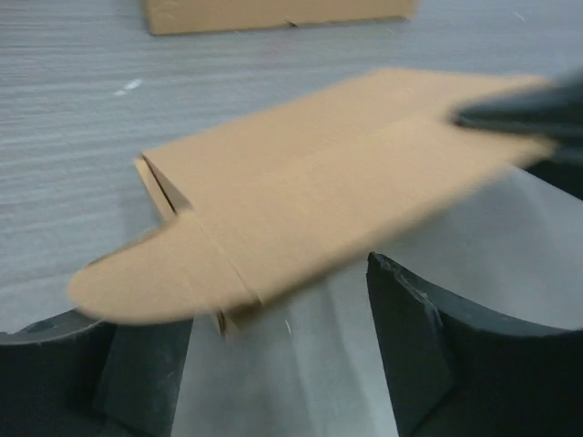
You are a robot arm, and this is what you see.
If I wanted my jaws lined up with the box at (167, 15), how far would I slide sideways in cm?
Close to 9.8 cm left.
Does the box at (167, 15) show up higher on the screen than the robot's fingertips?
Yes.
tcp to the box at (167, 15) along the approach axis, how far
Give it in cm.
The box at (167, 15) is 23.5 cm ahead.
